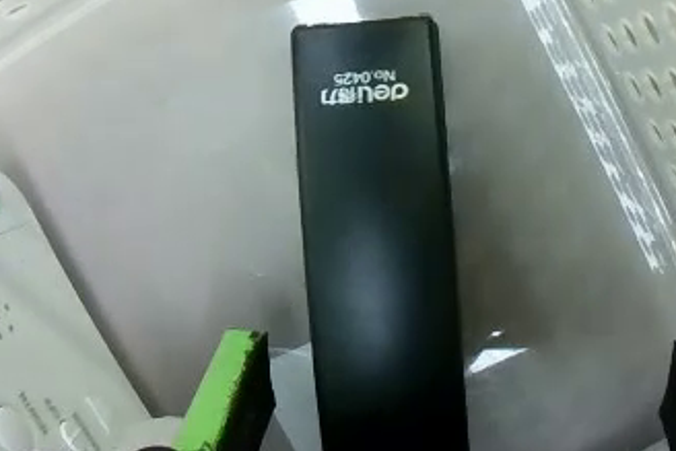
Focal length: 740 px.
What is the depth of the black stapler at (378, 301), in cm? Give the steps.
Real size ≈ 3.0 cm
Endpoints: (307, 307), (459, 296)
Size in pixels = √((459 - 307)² + (307 - 296)²) = 152 px
Depth = focal length × real size / size in pixels = 740 × 3.0 / 152 = 14.6 cm
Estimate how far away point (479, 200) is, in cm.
18.0
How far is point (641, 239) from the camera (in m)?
0.181
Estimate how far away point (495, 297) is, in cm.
18.1
